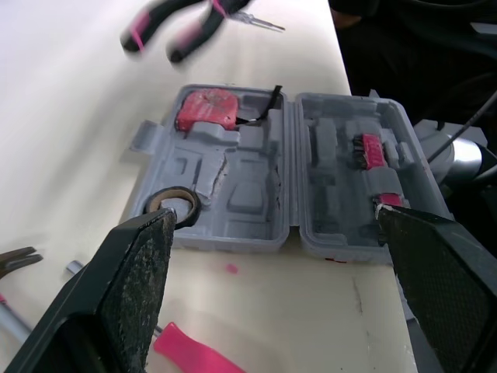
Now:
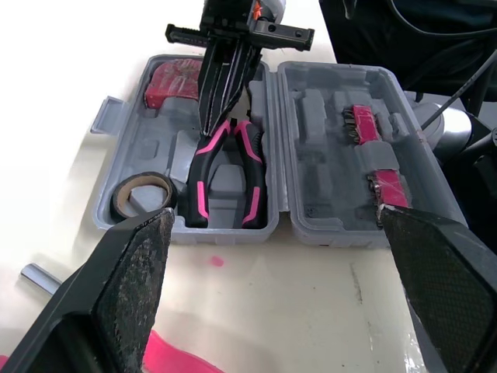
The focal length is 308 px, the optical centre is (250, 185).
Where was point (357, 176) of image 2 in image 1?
[363, 198]
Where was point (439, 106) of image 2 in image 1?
[450, 136]
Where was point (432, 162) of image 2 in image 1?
[434, 188]
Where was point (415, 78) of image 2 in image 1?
[434, 107]
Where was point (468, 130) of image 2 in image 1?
[478, 160]
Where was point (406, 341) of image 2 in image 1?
[402, 352]
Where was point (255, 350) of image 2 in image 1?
[262, 347]
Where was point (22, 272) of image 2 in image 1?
[68, 267]
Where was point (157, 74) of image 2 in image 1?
[188, 101]
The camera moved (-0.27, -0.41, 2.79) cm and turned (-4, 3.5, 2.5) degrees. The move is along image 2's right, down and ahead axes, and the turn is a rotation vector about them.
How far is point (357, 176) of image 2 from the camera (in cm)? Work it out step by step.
In image 1: (363, 198)
Lens distortion: small
Without the rotation = (363, 198) rotated by (4, -3.5, -2.5) degrees = (342, 172)
Disparity in x = 342 - 357 = -15 px
Pixels from centre = 342 - 250 = 92 px
Depth = (focal length * move right - pixels from centre * move ahead) / disparity = (308 * (-0.27) - 92 * 2.79) / (-15) = (-83.16 - 256.68) / (-15) = -339.84 / (-15) = 22.7 cm
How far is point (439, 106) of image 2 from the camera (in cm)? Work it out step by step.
In image 1: (450, 136)
Lens distortion: small
Without the rotation = (450, 136) rotated by (4, -3.5, -2.5) degrees = (424, 108)
Disparity in x = 424 - 439 = -15 px
Pixels from centre = 424 - 250 = 174 px
Depth = (focal length * move right - pixels from centre * move ahead) / disparity = (308 * (-0.27) - 174 * 2.79) / (-15) = (-83.16 - 485.46) / (-15) = -568.62 / (-15) = 37.9 cm
